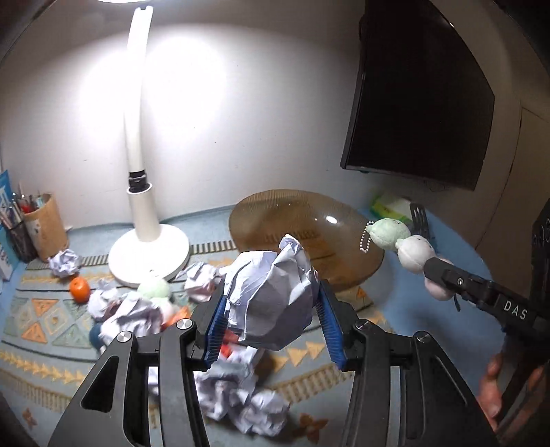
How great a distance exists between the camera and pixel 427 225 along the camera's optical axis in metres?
0.41

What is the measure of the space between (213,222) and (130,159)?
0.22 metres

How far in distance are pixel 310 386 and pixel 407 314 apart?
21.4 centimetres

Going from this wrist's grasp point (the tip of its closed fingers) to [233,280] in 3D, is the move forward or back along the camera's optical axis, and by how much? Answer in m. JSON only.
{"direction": "back", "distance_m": 0.032}

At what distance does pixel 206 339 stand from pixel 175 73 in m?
0.39

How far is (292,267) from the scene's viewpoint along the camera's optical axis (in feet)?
0.32

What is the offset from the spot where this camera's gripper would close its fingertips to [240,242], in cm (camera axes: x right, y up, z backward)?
(-5.1, 1.4, -20.9)

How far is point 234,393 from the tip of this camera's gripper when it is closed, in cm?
10.4

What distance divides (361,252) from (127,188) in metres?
0.47

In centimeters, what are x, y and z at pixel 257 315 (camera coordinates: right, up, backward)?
(-0.6, -3.7, -8.6)

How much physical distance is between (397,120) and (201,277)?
0.45 meters

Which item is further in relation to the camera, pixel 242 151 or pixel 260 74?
pixel 242 151

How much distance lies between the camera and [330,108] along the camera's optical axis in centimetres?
39.2

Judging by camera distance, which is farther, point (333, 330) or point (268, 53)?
point (268, 53)

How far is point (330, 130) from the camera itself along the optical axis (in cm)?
42.4

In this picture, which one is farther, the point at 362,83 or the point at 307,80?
the point at 307,80

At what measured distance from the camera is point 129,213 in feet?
1.21

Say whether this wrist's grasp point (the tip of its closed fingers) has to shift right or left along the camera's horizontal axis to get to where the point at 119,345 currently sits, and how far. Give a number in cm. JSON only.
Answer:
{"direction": "left", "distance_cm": 5.8}

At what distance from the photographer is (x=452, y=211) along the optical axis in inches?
34.63

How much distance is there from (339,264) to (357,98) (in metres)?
0.30

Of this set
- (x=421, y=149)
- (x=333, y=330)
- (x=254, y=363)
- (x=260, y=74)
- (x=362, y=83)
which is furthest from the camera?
(x=421, y=149)

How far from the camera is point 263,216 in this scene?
0.42m

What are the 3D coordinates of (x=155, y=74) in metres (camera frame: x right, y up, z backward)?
(-0.200, 0.265, -0.245)

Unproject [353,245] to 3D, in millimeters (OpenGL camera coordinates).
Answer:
(155, -30, -386)

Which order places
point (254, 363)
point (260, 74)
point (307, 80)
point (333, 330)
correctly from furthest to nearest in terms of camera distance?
point (307, 80) > point (260, 74) > point (254, 363) > point (333, 330)

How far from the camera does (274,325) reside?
0.09 meters

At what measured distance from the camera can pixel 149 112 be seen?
0.927 ft
